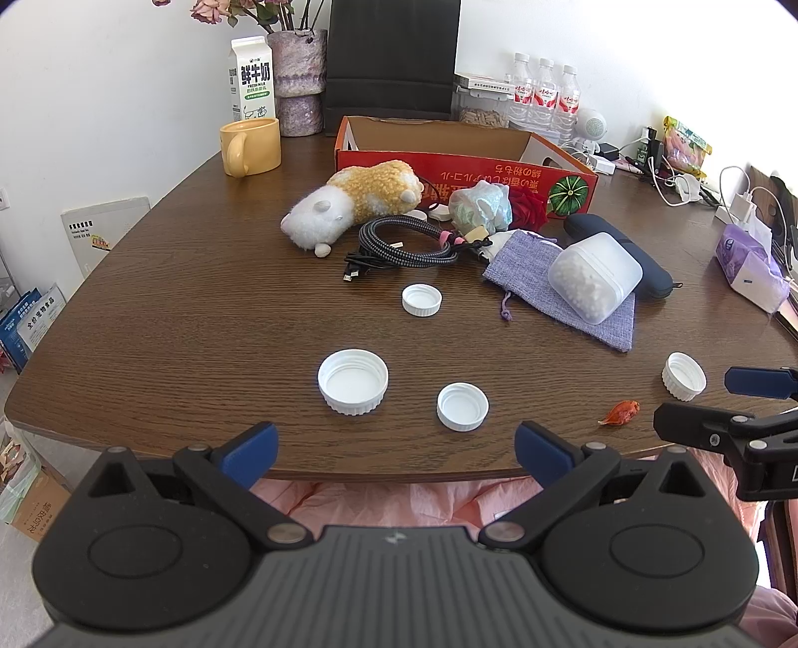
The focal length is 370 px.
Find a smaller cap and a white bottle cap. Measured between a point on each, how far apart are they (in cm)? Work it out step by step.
Smaller cap: at (461, 401), depth ≈ 21.7 cm
White bottle cap: at (353, 377), depth ≈ 22.1 cm
Offset across the image ≈ 6.6 cm
Depth offset = 22.1 - 21.7 = 0.4 cm
Distance = √(offset across the image² + depth offset²) = √(6.6² + 0.4²) = 6.6 cm
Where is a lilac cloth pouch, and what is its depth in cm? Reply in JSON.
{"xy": [519, 268], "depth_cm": 31.3}
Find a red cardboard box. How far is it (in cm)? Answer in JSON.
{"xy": [380, 140], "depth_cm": 55.8}
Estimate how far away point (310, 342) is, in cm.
25.5
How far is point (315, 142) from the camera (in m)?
0.65
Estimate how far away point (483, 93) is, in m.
0.61
